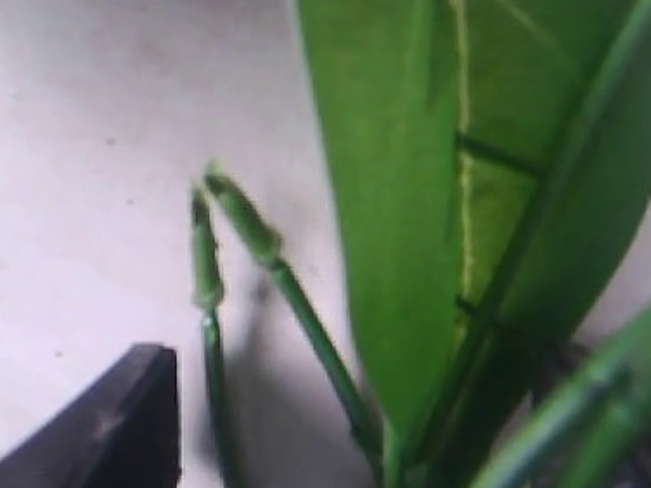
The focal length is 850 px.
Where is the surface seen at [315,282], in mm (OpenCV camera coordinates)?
(-1, 6, 132)

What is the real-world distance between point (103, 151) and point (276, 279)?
3.3cm

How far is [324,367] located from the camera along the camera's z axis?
135 mm

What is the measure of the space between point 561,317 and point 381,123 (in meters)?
0.037

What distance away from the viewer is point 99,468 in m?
0.088

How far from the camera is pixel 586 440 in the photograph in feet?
0.320

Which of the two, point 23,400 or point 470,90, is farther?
point 23,400

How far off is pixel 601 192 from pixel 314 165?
0.042 meters

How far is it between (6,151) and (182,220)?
2.8 centimetres

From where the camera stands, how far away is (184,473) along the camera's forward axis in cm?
14.1

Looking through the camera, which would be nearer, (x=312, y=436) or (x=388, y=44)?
(x=388, y=44)

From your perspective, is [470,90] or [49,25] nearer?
[470,90]

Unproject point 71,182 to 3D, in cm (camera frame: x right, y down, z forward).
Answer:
(-3.8, -0.9, 13.2)

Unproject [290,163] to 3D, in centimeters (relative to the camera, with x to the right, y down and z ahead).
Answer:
(-0.5, -1.2, 12.8)

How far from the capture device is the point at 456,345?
0.364ft

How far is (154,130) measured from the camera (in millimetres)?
129

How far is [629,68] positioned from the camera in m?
0.106

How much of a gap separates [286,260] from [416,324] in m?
0.029

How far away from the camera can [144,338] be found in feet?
0.447

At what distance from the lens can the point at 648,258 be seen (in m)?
0.127

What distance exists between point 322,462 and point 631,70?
0.076 metres
